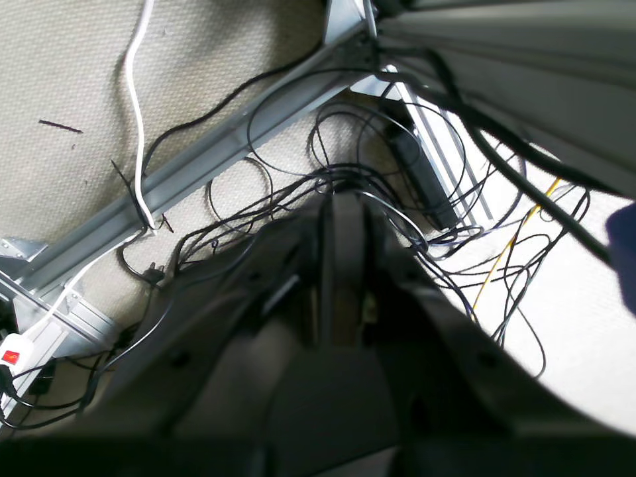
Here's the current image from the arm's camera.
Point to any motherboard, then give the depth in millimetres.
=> The camera can't see the motherboard from here.
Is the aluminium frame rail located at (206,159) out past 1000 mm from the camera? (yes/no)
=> No
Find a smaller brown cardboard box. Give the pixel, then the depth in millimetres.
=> No smaller brown cardboard box in view, so I can't say.
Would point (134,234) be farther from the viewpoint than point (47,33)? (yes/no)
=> Yes
